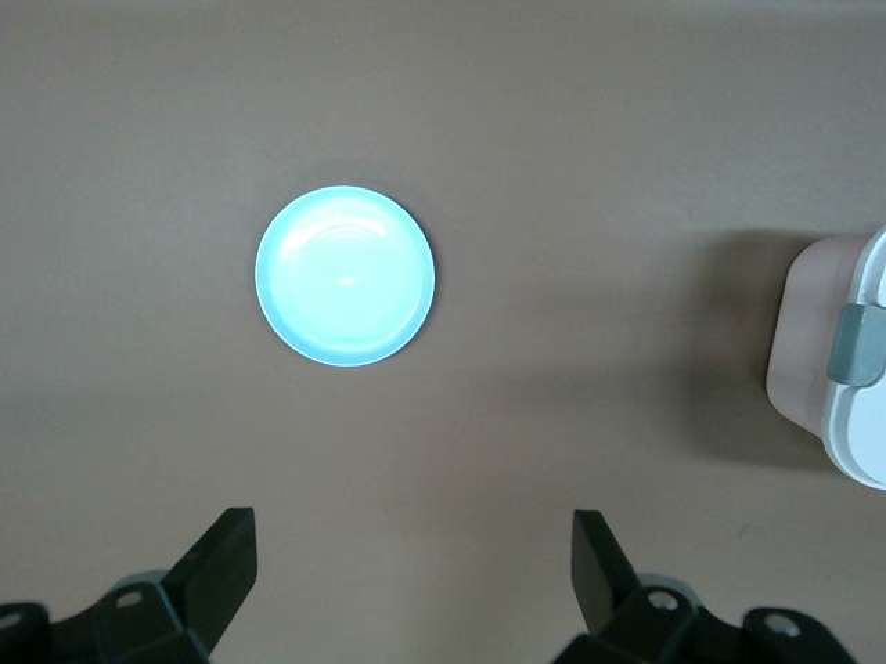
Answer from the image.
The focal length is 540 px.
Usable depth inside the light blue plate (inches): 0.4 in
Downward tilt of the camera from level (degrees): 82 degrees
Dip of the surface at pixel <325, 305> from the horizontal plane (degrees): 1 degree
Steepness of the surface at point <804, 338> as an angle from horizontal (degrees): 84 degrees
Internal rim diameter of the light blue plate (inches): 6.8 in
